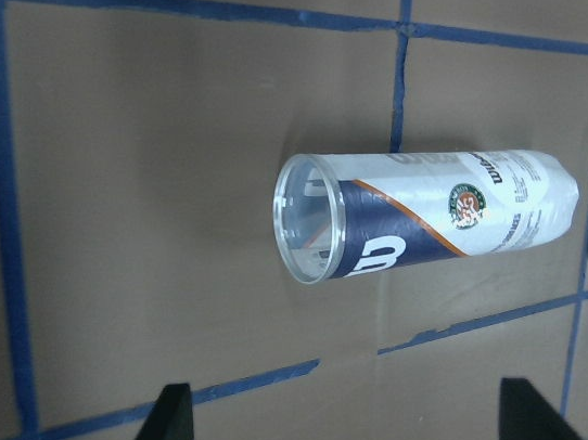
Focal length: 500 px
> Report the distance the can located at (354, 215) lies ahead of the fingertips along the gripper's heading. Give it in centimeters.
About 11.1 centimeters.
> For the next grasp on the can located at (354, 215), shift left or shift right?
Right.
